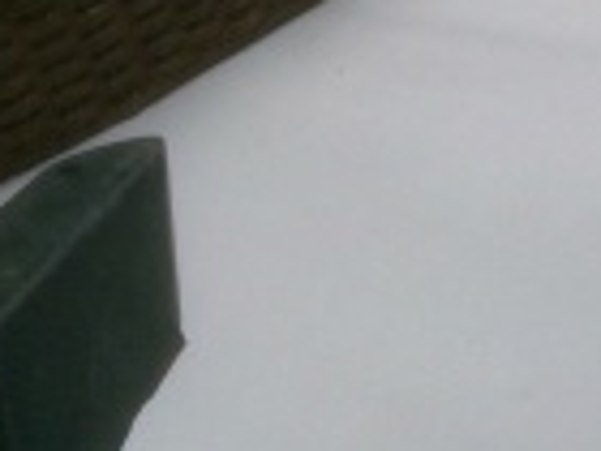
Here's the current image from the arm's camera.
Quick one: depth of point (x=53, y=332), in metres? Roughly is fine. 0.08 m
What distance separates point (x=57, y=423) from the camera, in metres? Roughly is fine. 0.08 m
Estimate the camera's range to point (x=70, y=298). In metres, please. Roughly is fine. 0.08 m
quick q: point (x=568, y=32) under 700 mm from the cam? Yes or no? yes
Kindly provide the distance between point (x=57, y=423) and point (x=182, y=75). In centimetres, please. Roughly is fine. 39 cm
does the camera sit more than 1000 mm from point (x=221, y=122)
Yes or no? no
